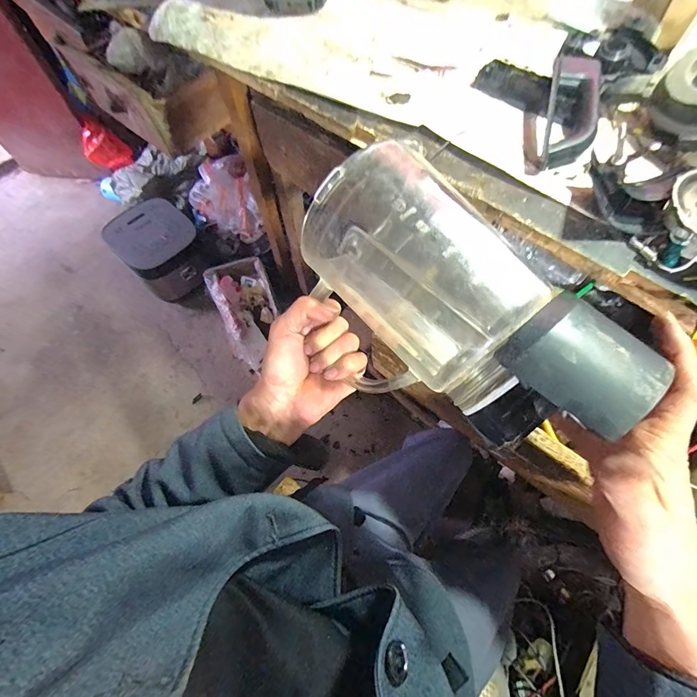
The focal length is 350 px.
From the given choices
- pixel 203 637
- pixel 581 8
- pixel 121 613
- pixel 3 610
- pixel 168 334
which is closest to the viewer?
pixel 3 610

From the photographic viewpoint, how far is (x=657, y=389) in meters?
0.19

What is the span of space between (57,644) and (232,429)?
17.8 cm

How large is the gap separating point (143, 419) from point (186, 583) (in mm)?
1047

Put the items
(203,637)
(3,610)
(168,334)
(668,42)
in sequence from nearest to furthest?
(3,610)
(203,637)
(668,42)
(168,334)

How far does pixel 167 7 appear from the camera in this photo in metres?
0.60

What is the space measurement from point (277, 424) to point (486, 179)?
1.196 ft

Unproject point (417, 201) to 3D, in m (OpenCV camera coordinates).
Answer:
(0.048, -0.101, 0.240)

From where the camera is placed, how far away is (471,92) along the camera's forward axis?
1.561ft

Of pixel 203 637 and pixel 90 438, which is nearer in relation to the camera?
pixel 203 637

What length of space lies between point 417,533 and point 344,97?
65.8 centimetres

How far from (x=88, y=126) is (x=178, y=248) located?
0.75m

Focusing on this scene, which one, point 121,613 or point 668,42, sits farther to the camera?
point 668,42

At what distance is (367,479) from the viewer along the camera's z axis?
1.938 feet

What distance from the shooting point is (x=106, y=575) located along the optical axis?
7.42 inches

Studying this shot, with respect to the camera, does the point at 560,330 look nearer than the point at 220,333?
Yes

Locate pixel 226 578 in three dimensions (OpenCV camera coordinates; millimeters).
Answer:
(-95, 179, 271)

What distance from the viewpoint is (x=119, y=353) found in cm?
123.9

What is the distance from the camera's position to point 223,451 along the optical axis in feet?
1.09

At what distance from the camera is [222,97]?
0.71m

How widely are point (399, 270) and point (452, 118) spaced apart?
1.113 feet

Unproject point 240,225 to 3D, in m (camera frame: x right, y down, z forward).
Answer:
(-0.380, -0.432, 1.223)

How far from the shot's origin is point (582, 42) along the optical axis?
0.48 metres
